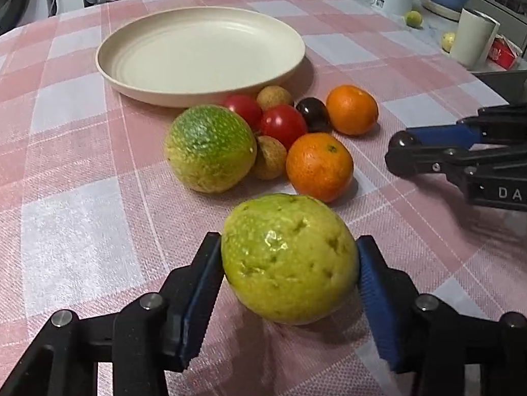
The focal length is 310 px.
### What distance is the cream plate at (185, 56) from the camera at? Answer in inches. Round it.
~11 in

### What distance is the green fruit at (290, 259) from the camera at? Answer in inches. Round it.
~4 in

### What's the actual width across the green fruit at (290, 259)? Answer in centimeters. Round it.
~5 cm

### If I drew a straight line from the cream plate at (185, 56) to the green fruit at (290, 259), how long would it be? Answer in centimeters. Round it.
~25 cm

